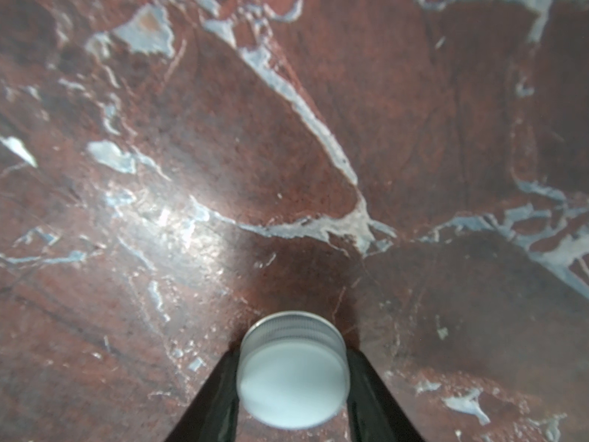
Would you say the small round white plastic cap is less than 1 in from the gripper's fingertips? Reply YES or NO.
=> YES
